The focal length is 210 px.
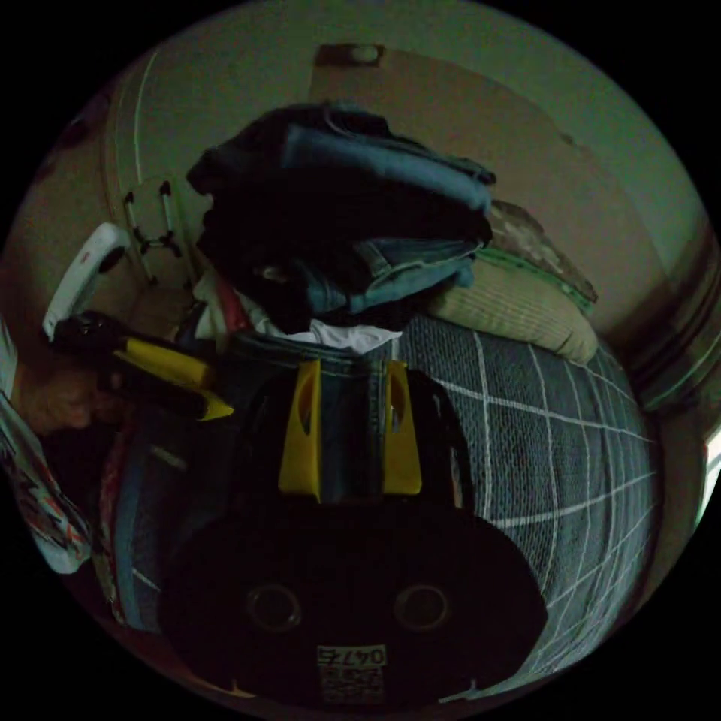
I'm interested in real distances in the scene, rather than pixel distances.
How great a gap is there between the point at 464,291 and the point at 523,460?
0.319m

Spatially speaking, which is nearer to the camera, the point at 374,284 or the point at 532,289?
the point at 374,284

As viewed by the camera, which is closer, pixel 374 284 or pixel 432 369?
pixel 374 284

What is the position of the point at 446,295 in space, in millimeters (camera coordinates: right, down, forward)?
(148, -128, 351)

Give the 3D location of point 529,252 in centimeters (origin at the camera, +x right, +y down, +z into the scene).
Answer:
(37.5, -25.9, 35.3)

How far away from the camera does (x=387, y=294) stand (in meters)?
0.208

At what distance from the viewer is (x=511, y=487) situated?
266mm

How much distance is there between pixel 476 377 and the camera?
363 millimetres

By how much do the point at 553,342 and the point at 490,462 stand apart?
34.7 centimetres

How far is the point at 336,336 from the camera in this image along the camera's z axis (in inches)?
11.71

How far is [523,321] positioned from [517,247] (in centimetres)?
17.0

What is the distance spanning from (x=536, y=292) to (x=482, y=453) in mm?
343

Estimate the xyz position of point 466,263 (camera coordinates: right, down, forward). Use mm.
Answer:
(141, -143, 254)

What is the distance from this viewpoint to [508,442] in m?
0.307

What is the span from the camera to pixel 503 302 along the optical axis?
344 millimetres

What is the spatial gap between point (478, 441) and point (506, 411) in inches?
3.75

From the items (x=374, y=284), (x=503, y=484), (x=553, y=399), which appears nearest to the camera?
(x=374, y=284)

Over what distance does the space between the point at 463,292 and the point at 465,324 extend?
3.31 inches

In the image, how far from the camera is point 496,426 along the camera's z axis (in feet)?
1.048

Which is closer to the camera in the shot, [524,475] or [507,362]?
[524,475]

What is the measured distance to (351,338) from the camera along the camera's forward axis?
0.312 m

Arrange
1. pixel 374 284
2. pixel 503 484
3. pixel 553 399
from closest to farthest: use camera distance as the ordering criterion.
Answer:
pixel 374 284
pixel 503 484
pixel 553 399

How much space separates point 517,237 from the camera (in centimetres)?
36.7
